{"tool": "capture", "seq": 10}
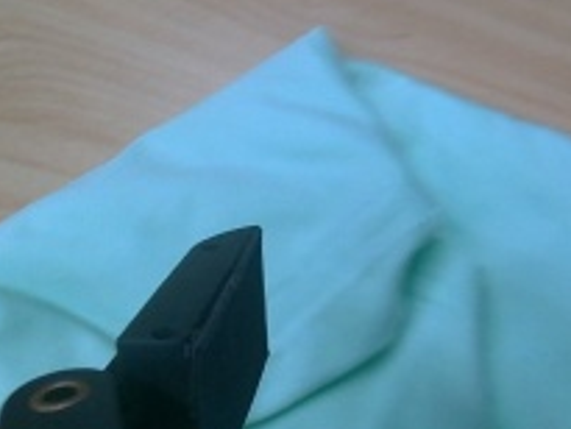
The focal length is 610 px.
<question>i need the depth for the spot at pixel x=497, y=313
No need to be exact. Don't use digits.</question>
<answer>Sixteen centimetres</answer>
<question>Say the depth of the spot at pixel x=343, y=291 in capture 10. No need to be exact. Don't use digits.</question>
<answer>Seventeen centimetres</answer>
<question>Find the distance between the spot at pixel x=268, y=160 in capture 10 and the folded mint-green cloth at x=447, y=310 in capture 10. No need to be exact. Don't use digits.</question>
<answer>Seven centimetres</answer>
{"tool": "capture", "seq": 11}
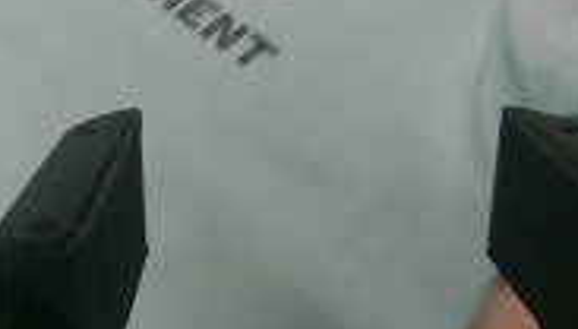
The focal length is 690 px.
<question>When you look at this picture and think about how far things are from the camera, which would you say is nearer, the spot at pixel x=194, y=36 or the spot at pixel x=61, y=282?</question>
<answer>The spot at pixel x=61, y=282</answer>
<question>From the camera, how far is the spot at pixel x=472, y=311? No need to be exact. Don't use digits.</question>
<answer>Fourteen centimetres</answer>
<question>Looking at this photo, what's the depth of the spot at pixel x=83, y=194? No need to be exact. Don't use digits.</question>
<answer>Seven centimetres</answer>
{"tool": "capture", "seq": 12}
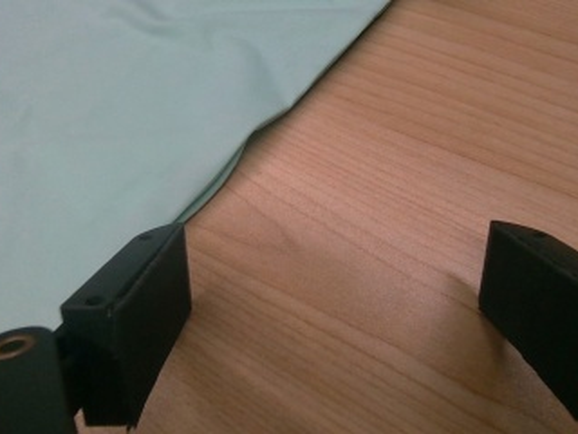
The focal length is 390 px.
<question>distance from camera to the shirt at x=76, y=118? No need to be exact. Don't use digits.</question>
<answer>Fourteen centimetres</answer>
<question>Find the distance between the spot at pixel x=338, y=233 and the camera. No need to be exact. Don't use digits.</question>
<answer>Eleven centimetres</answer>
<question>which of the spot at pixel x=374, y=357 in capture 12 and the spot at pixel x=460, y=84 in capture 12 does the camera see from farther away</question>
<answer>The spot at pixel x=460, y=84 in capture 12</answer>
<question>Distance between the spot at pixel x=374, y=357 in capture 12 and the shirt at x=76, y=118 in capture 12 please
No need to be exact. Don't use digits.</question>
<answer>Twelve centimetres</answer>
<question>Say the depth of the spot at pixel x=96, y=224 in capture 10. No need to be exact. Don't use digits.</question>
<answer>Twenty centimetres</answer>
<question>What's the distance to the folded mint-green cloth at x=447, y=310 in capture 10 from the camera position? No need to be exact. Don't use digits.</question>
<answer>Sixteen centimetres</answer>
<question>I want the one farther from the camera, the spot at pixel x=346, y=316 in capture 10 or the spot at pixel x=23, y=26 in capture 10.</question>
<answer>The spot at pixel x=23, y=26 in capture 10</answer>
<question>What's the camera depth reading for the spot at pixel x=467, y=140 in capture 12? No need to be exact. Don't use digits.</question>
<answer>Thirteen centimetres</answer>
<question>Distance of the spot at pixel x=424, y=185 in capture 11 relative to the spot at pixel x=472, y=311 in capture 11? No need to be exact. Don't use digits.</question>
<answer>Three centimetres</answer>
